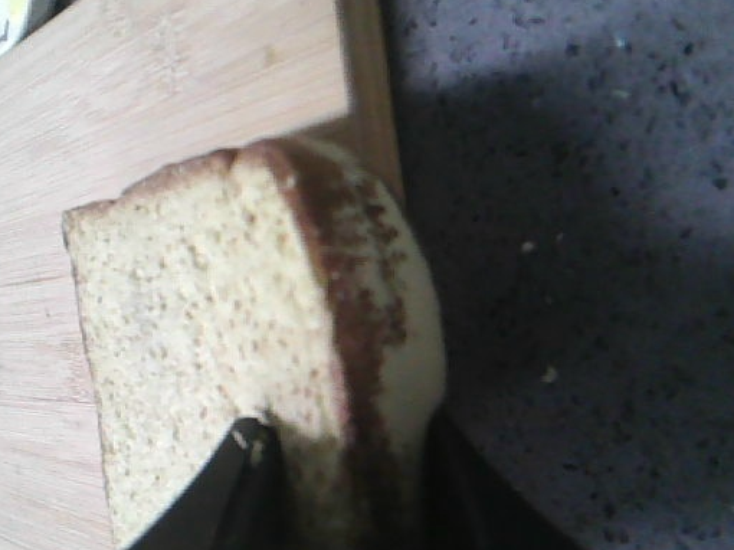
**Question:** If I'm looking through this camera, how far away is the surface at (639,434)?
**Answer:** roughly 14.0 cm

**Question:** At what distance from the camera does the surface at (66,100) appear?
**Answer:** roughly 23.4 cm

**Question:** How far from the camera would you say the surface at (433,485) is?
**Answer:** roughly 9.6 cm

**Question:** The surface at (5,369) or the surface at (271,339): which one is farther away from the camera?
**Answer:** the surface at (5,369)

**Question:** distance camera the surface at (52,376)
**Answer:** roughly 26.0 cm

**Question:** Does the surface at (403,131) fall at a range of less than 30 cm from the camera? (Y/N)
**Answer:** Y

